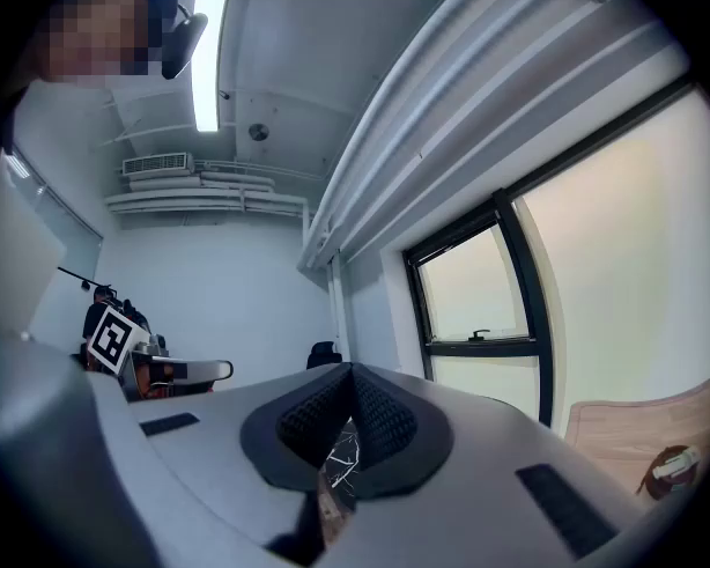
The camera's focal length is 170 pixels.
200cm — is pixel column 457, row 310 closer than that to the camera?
Yes.
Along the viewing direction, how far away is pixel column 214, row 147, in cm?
About 150.4cm.
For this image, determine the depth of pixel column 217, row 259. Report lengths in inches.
About 72.1in.
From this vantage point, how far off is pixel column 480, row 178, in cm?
About 69.0cm.
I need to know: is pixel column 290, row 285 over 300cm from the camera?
No.
